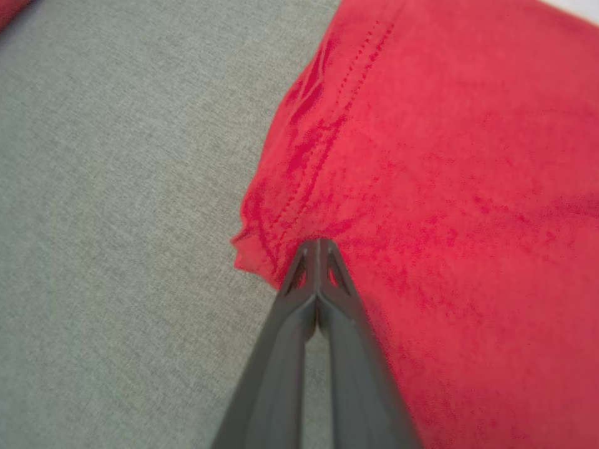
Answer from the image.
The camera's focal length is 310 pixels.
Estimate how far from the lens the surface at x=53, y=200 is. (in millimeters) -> That's 165 millimeters.
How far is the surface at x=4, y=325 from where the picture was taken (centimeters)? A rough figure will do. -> I'd estimate 16 centimeters.
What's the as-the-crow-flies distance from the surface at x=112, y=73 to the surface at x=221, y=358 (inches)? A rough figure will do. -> ~7 inches
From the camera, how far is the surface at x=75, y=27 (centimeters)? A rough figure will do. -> Somewhere near 19 centimeters.
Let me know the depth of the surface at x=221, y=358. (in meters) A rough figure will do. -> Approximately 0.14 meters.
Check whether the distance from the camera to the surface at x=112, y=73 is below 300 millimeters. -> Yes.
